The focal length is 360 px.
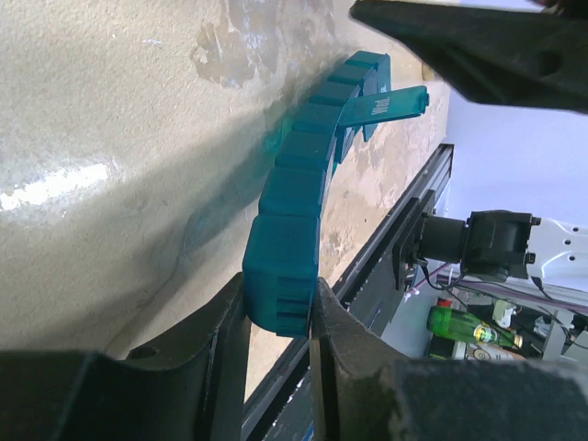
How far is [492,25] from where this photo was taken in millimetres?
123

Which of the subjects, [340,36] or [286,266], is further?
[340,36]

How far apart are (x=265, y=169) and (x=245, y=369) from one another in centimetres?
10.3

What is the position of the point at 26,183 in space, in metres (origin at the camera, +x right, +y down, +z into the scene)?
(-0.073, -0.011, 0.094)

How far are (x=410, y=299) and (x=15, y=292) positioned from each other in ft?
1.839

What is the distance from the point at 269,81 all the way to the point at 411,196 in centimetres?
36.7

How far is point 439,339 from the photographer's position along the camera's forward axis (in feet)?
2.822

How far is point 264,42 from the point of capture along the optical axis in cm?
16.9

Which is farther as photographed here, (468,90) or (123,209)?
(468,90)

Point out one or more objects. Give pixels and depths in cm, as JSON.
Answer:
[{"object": "narrow teal-blue plastic pill-organizer strip", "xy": [294, 184], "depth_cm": 13.5}]

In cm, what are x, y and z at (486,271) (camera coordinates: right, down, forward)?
(23.6, 6.1, 45.0)

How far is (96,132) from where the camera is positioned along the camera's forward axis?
0.355 ft

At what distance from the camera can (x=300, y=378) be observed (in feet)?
0.881

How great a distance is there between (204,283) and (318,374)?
0.306ft

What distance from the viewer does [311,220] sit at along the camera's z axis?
0.402ft

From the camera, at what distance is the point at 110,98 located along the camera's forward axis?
11.0 cm

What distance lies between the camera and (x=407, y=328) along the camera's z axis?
1.981 feet
